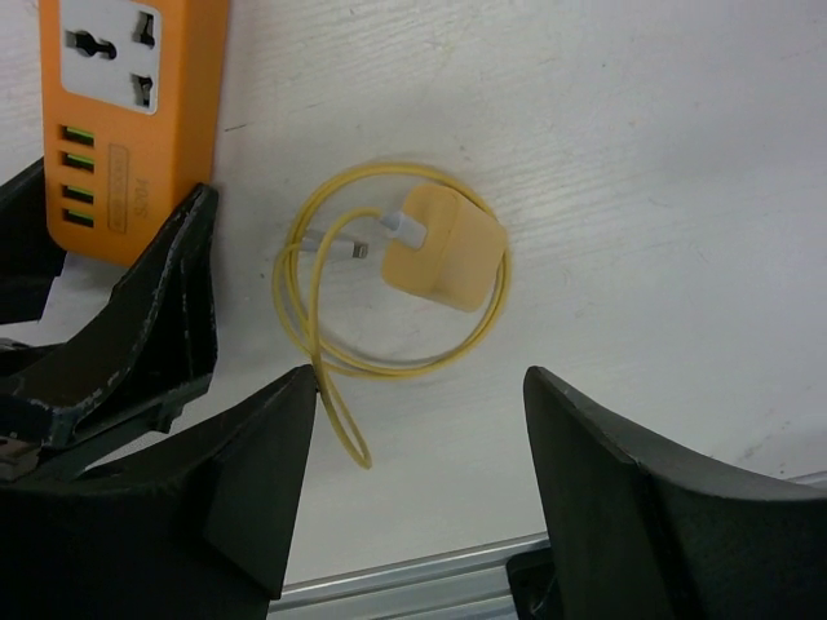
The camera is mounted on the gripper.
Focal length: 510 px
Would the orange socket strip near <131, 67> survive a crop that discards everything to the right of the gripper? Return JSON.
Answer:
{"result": "yes"}
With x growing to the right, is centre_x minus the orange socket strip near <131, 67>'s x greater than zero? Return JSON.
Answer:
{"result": "yes"}
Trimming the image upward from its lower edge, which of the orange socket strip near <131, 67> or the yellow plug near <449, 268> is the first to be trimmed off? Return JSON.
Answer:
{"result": "the yellow plug"}
